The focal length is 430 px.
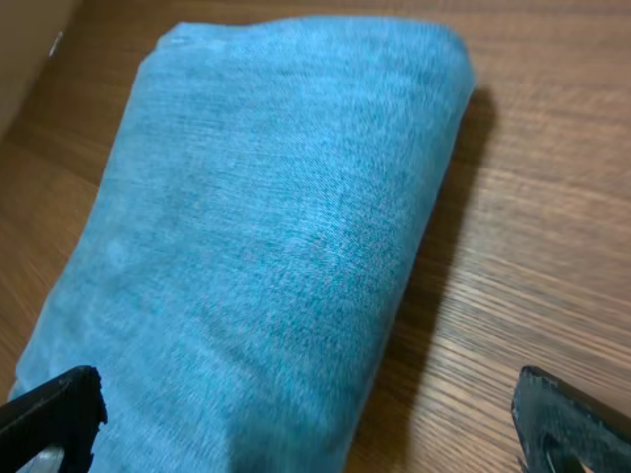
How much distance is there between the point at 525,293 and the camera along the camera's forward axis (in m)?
0.160

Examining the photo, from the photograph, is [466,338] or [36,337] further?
[36,337]

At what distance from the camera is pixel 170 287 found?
0.165m

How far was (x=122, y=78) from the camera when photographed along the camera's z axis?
31.9cm

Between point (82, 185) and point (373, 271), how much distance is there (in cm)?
24.5

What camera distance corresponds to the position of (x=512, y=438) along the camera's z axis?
0.148m

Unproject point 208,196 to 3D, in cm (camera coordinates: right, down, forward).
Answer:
(-4.6, -1.7, 18.2)

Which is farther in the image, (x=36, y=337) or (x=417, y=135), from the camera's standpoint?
(x=36, y=337)

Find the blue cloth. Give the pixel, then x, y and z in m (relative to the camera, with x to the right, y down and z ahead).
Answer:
(272,237), at (-0.016, 0.000, 0.156)

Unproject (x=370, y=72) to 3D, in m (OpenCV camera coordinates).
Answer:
(0.021, -0.063, 0.166)

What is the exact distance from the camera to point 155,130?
211 mm

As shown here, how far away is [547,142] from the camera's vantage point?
17.4cm

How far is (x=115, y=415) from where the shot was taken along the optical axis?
5.83 inches

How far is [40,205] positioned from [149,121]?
0.162m

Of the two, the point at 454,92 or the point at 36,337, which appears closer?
the point at 454,92

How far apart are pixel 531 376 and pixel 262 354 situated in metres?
0.081

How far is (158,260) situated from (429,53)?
136mm

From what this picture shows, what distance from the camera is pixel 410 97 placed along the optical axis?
0.162m
